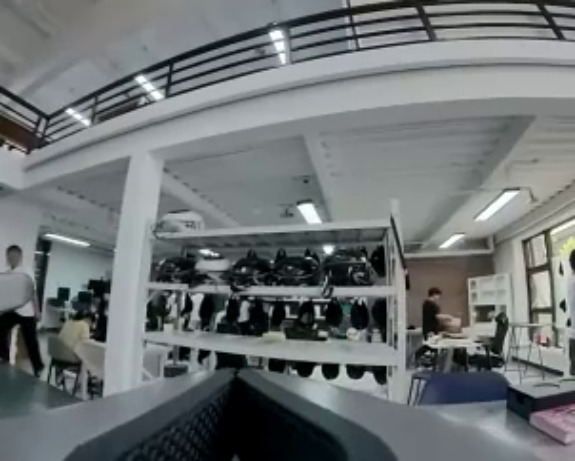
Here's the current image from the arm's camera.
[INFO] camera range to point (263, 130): 2.18 m
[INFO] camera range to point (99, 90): 3.09 m
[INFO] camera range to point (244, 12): 4.57 m
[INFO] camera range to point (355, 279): 1.83 m
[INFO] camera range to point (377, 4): 2.32 m
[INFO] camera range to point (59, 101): 5.92 m
